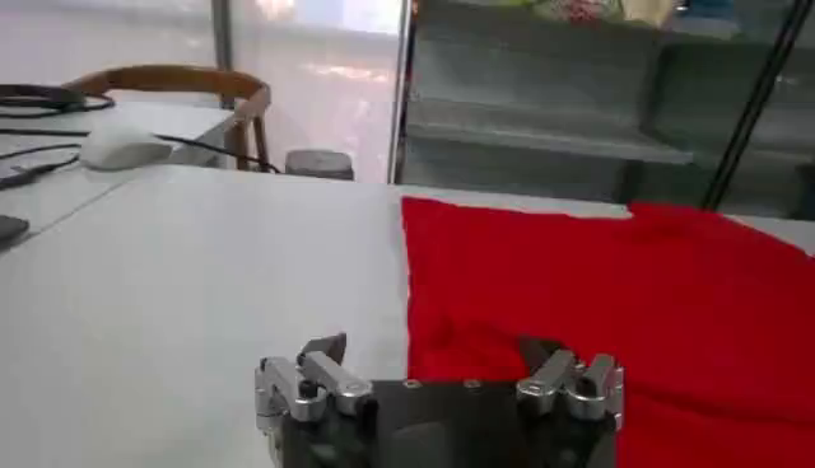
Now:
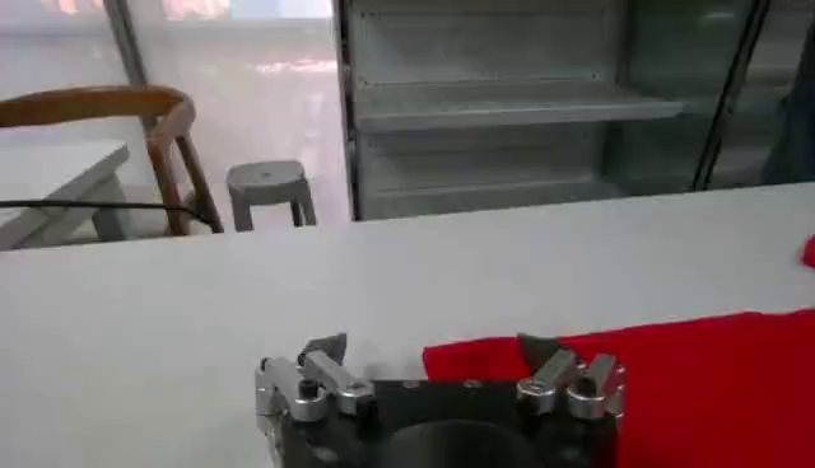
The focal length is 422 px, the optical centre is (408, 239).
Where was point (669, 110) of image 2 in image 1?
[682, 158]
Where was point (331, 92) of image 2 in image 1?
[382, 99]
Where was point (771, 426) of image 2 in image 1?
[627, 308]
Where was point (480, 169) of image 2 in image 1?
[507, 187]
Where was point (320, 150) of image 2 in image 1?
[367, 147]
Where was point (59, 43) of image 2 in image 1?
[168, 27]
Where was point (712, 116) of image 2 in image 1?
[716, 169]
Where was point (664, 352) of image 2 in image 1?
[585, 275]
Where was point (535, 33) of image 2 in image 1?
[573, 74]
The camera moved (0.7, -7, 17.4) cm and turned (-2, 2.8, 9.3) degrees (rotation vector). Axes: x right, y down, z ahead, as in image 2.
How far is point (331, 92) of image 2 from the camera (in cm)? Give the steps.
Same point in image 1: (382, 99)
Lens distortion: small
With the camera's turn undone = (382, 99) rotated by (2, -2.8, -9.3) degrees = (337, 90)
Parallax in x = 337 − 331 = 6 px, too small to triangulate
Depth ≈ 153.6 cm
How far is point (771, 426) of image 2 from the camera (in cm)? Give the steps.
Same point in image 1: (627, 308)
Lens distortion: small
With the camera's turn undone = (627, 308) rotated by (2, -2.8, -9.3) degrees = (608, 258)
Parallax in y = 258 − 426 = -168 px
Pixels from centre = 258 − 239 = 19 px
Depth = (focal length × move down − pixels from centre × move ahead) / parallax = (422 × (-7) − 19 × 17.4) / (-168) = (-2954 − 330.6) / (-168) = -3284.6 / (-168) = 19.6 cm
